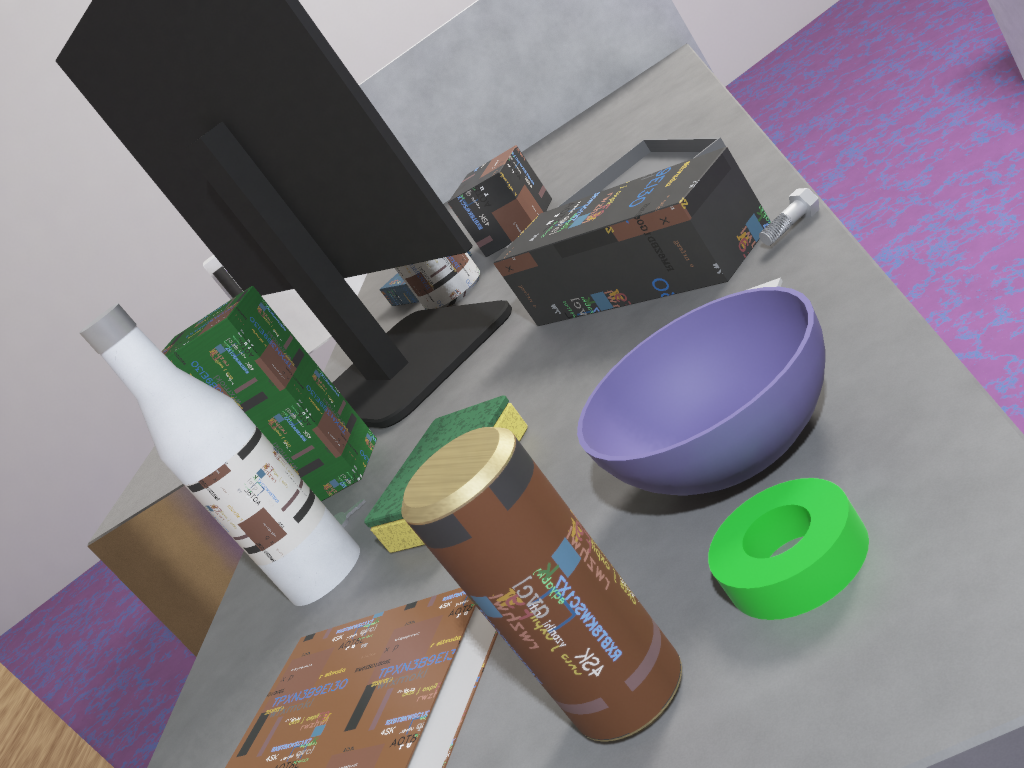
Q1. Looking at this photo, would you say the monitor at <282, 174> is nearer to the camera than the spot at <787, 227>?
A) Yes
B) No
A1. B

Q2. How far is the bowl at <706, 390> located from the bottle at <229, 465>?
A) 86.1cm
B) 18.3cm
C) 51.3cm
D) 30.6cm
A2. D

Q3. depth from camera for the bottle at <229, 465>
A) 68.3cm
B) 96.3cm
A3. A

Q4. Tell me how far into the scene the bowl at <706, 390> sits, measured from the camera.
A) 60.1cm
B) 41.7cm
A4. A

